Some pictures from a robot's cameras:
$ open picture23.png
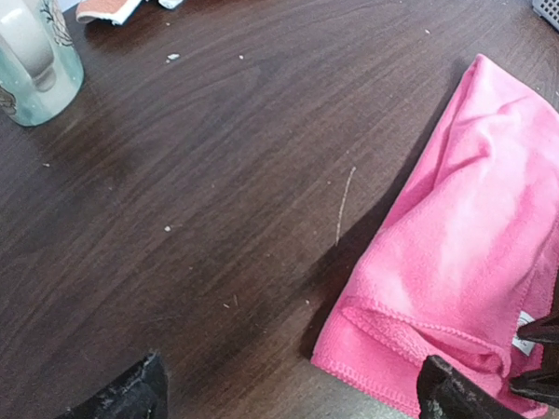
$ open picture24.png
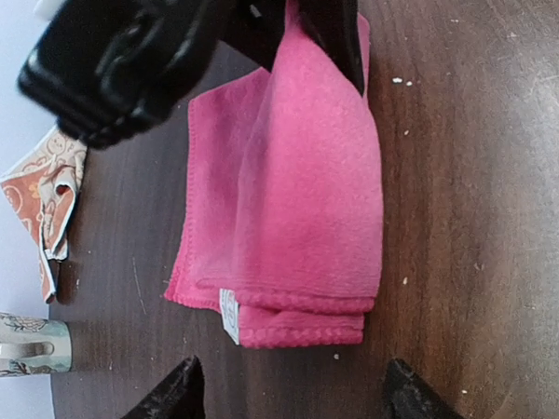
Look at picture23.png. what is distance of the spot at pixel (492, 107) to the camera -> 21.4 cm.
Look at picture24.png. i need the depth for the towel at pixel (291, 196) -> 9.2 cm.
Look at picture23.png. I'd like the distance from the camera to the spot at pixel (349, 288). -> 15.2 cm.
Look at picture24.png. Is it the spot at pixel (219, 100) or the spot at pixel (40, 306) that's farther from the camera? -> The spot at pixel (40, 306).
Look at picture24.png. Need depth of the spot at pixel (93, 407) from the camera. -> 27.8 cm.
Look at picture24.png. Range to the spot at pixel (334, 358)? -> 13.6 cm.
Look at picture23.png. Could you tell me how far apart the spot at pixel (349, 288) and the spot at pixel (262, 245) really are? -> 5.5 cm.
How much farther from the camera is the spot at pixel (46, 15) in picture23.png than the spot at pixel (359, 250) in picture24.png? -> 4.3 cm.
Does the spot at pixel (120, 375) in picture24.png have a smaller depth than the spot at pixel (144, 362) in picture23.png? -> No.
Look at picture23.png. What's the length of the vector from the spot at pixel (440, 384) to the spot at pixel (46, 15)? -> 26.9 cm.
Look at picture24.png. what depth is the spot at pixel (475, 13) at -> 12.5 cm.
